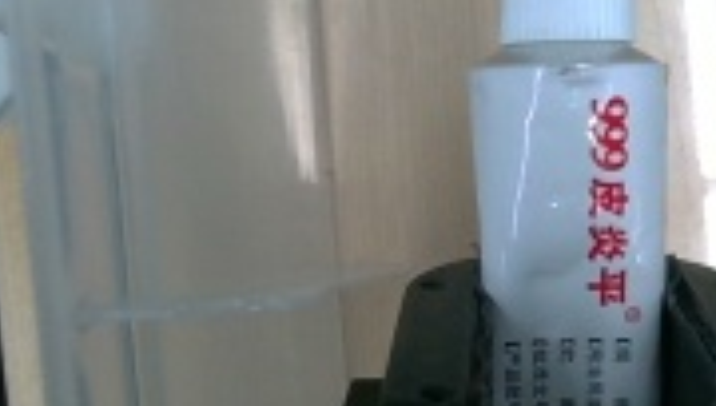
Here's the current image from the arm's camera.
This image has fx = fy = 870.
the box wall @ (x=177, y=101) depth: 190 millimetres
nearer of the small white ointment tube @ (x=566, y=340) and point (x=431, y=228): The small white ointment tube @ (x=566, y=340)
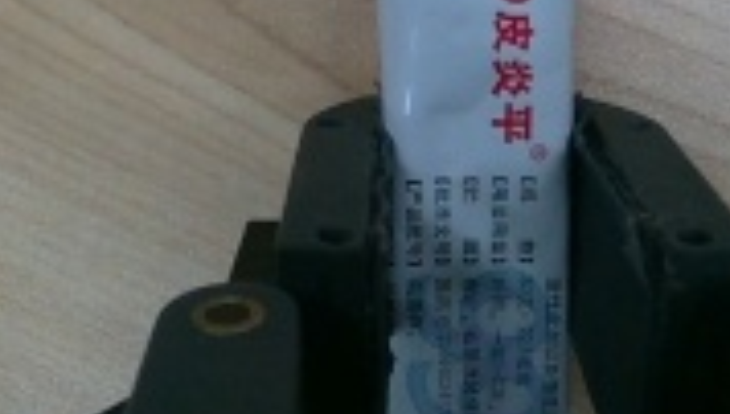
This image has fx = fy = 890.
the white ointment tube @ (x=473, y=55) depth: 78 millimetres
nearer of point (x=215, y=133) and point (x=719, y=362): Point (x=719, y=362)
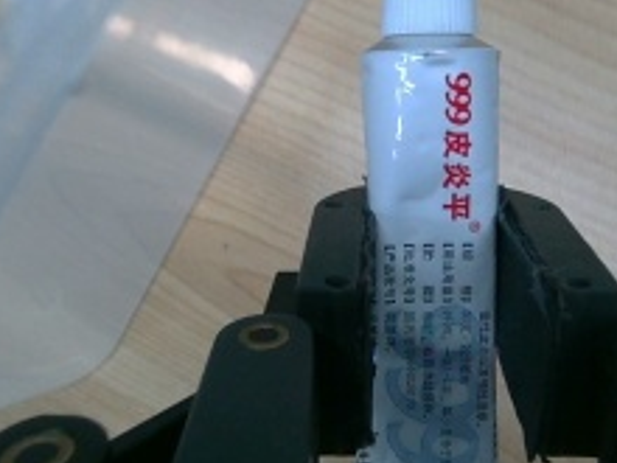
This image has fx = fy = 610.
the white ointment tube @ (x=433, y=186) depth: 90 millimetres
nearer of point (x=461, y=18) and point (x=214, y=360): Point (x=214, y=360)
